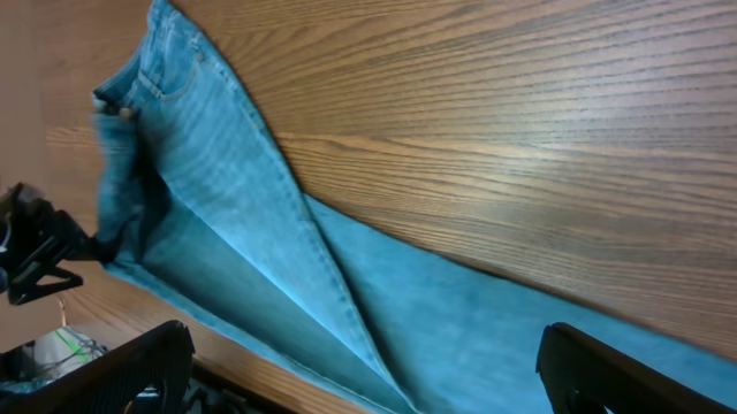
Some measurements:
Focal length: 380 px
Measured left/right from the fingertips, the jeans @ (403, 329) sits 40 mm right.
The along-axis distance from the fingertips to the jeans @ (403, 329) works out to 236 mm.
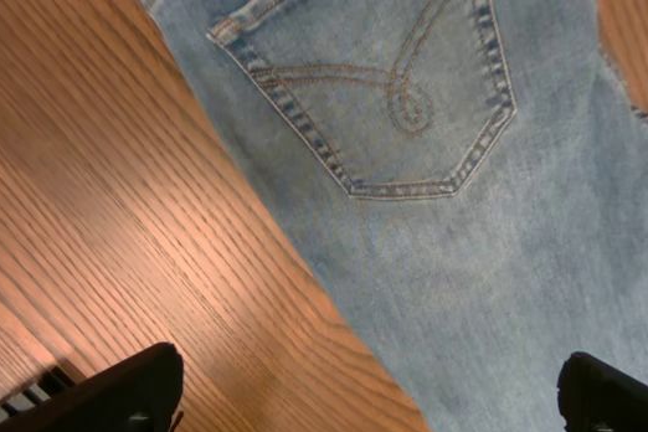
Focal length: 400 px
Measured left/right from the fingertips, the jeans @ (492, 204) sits 77 mm right.
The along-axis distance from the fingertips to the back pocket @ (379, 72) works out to 180 mm.
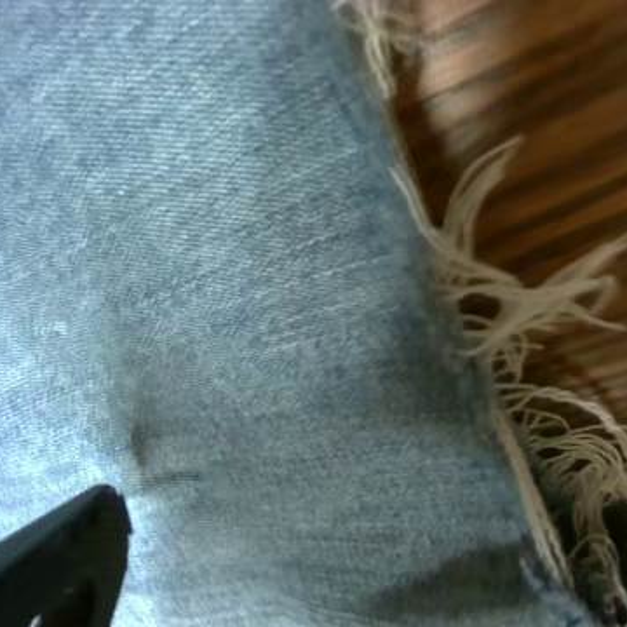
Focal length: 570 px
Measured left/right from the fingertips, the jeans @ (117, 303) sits 34 mm left.
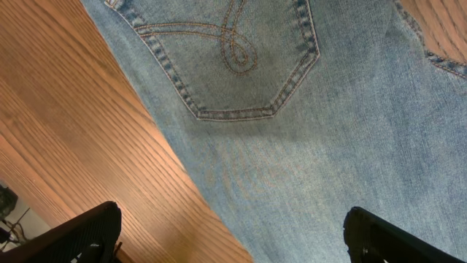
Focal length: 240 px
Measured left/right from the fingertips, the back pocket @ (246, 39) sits 11 mm right.
